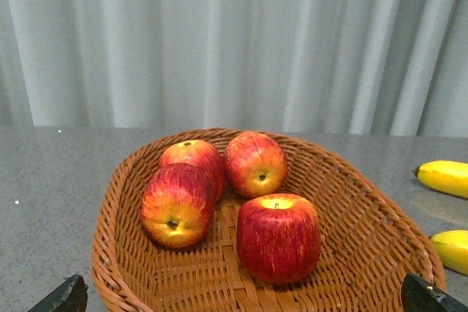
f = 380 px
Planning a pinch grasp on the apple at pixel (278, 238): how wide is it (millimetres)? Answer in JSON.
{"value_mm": 61}
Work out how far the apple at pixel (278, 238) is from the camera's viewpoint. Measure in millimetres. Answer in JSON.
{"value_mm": 268}
